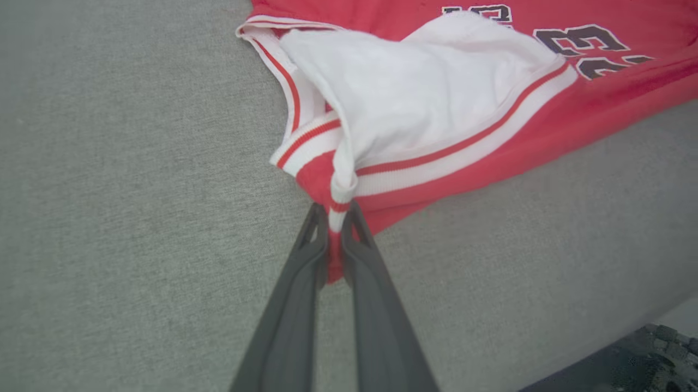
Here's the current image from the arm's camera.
how far apart the spot at <231, 22> and the spot at <588, 167>
(in centimetres) Just the number.
29.1

Work out how far the spot at <588, 167> is from the camera's viewpoint. (in centimetres) Just the number.
18.6

Please give distance of the spot at <427, 14> from the spot at <580, 366>. (in centimetres) Just the number.
26.5

Next: the spot at <427, 14> or the spot at <451, 315>, which is closer to the camera?
spot at <451, 315>

What's the distance to the spot at <522, 260> from the camera position? (in centimetres) Just the number.
16.4

